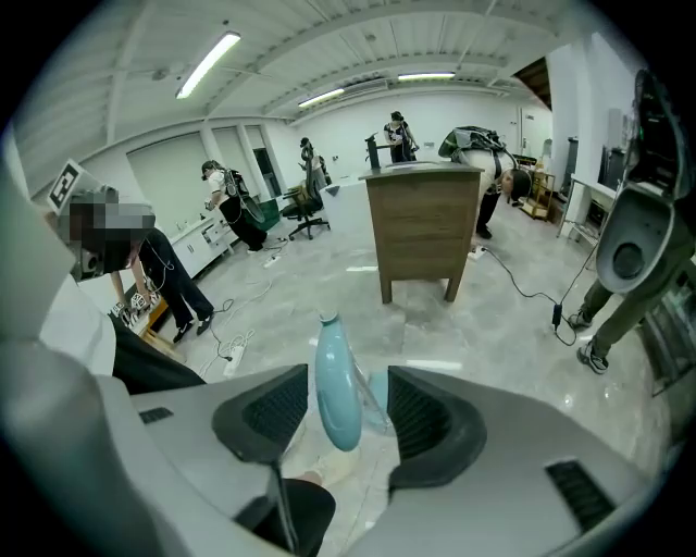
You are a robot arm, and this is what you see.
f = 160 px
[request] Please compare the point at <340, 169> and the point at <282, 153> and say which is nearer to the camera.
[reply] point at <282, 153>
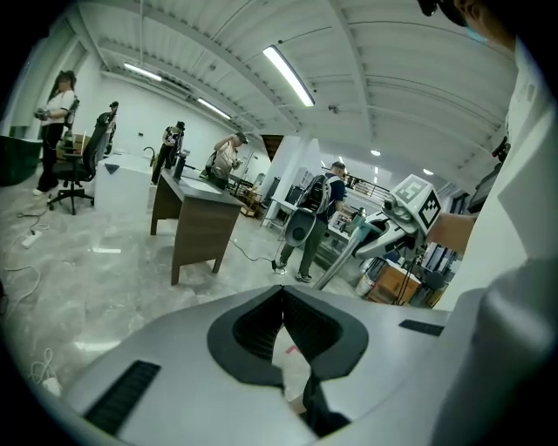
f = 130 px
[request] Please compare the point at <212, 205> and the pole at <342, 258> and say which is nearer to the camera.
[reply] pole at <342, 258>
